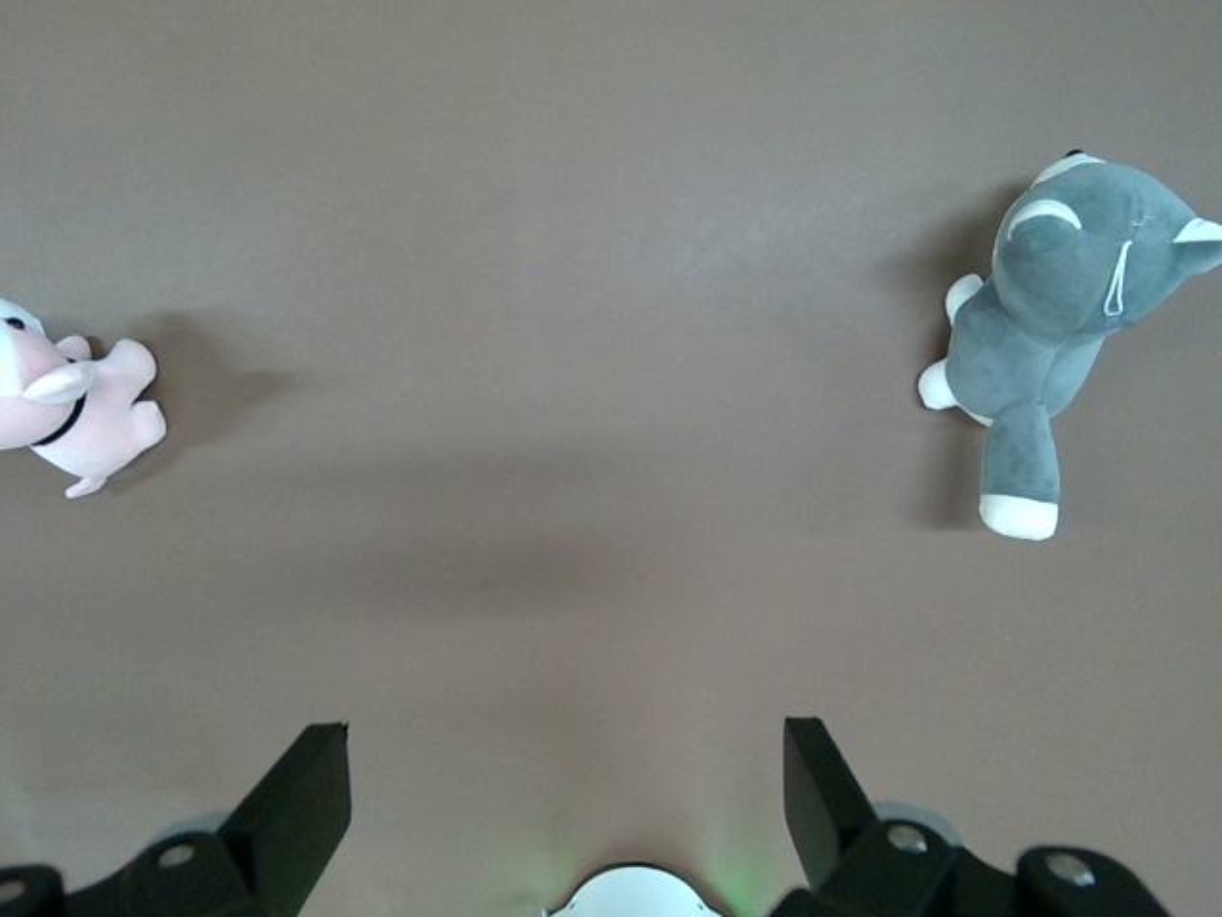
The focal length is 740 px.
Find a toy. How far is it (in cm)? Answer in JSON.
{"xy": [69, 405], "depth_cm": 55.7}
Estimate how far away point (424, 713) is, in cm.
70.5
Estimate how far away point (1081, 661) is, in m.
0.663
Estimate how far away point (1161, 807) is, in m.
0.685
